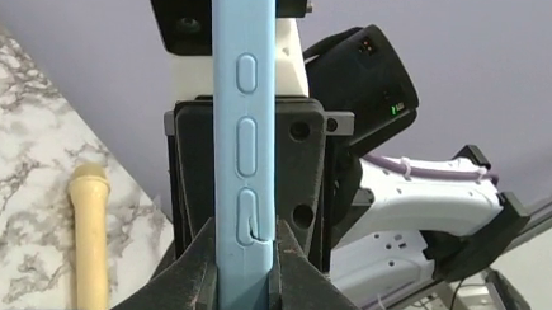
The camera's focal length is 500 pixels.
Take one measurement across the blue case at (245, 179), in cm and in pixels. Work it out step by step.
Actual span ≈ 1.2 cm
Endpoints: (215, 179), (273, 179)
Span in pixels = 273 - 215 = 58 px
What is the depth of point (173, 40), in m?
0.202
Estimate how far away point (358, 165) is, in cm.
32.9
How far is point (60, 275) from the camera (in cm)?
52.9
